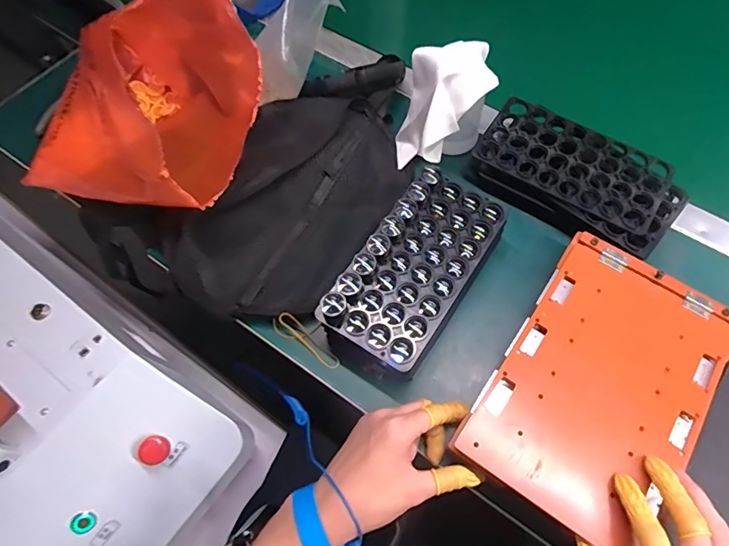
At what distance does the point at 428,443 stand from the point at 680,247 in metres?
0.34

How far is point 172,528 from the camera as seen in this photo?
532mm

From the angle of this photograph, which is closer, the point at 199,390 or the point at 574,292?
the point at 574,292

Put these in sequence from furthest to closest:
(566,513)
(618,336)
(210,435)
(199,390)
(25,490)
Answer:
(199,390), (210,435), (25,490), (618,336), (566,513)

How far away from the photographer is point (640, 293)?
411 mm

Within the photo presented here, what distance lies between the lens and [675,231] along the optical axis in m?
0.47

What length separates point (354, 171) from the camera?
0.53 metres

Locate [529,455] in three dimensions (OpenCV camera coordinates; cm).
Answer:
(13.1, 14.4, 35.5)

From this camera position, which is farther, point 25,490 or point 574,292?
point 25,490

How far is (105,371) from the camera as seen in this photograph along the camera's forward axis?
0.50 meters

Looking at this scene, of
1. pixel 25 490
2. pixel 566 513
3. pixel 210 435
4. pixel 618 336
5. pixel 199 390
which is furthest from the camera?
pixel 199 390

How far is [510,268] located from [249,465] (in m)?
0.40

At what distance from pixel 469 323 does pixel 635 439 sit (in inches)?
7.01

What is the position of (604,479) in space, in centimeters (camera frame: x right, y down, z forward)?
(18.6, 16.1, 34.3)

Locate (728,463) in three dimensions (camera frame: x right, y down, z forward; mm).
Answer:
(328, 172, 387)

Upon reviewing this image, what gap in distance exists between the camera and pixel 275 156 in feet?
1.75

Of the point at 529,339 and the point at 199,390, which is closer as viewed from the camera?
the point at 529,339

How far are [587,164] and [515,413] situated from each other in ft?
0.91

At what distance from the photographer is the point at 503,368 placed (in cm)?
39.2

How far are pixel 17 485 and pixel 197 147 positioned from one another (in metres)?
0.37

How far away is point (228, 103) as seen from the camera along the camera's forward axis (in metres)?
0.53

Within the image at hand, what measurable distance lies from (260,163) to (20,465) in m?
0.37

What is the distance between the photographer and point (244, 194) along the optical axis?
51.4cm
